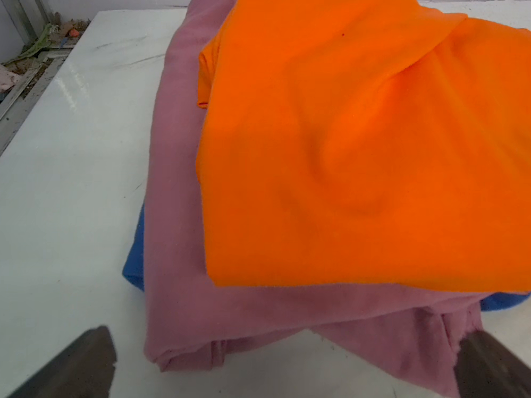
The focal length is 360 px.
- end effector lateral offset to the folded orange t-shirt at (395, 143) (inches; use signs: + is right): +1.6
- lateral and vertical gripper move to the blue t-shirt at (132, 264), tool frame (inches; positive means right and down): (-3.1, +1.6)
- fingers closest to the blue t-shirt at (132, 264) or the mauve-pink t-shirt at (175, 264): mauve-pink t-shirt
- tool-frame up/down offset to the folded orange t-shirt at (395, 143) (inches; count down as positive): -1.0
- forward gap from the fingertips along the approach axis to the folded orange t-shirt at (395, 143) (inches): 2.6
